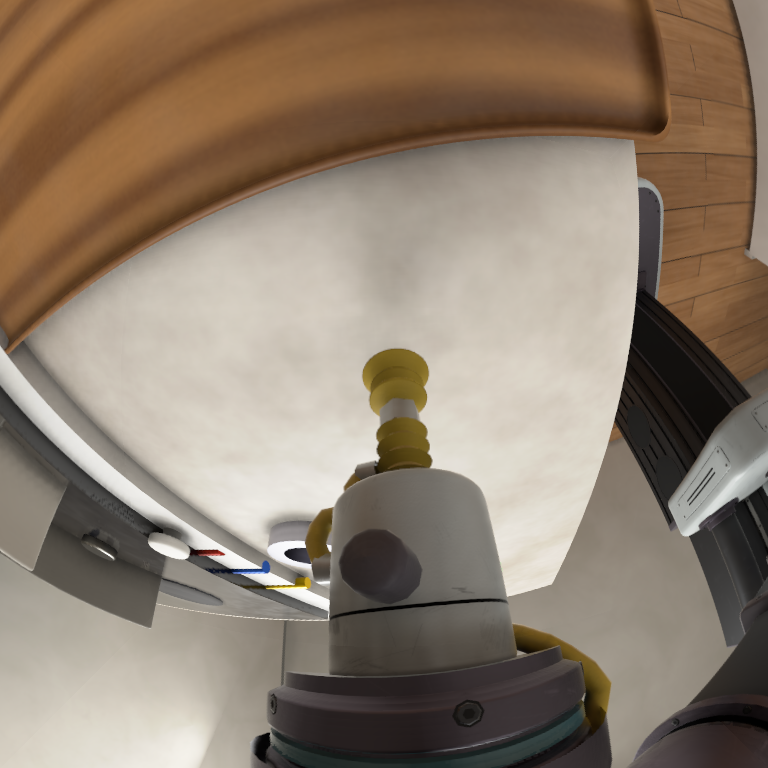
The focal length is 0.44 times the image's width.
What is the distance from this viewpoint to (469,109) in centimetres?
8.2

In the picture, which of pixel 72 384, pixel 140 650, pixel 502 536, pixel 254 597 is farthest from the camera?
pixel 140 650

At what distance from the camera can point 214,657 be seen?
1025 mm

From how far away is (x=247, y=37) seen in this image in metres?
0.059

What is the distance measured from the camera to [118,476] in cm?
19.9

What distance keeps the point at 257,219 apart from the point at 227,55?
0.218ft

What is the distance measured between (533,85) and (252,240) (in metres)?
0.121

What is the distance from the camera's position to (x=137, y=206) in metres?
0.093

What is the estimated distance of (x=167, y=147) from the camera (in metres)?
0.081

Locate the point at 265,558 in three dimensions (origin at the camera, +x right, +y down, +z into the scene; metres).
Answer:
(-0.137, 0.201, 0.334)

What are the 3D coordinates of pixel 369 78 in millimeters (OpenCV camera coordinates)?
(-5, -97, 75)

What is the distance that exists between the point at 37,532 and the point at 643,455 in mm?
1050

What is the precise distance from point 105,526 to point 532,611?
1.825m

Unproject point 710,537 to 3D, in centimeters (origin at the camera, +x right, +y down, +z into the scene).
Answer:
(66.0, 31.0, 39.3)

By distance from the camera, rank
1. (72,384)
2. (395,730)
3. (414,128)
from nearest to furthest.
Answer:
(395,730) < (414,128) < (72,384)

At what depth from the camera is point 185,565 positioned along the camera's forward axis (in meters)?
0.289

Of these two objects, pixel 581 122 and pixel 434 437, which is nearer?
pixel 581 122

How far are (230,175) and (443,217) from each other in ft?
0.264

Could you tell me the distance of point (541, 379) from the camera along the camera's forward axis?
173mm

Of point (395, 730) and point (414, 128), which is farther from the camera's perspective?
point (414, 128)

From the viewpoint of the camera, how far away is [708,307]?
3.765ft

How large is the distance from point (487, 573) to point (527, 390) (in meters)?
0.141

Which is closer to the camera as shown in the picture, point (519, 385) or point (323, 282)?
point (323, 282)
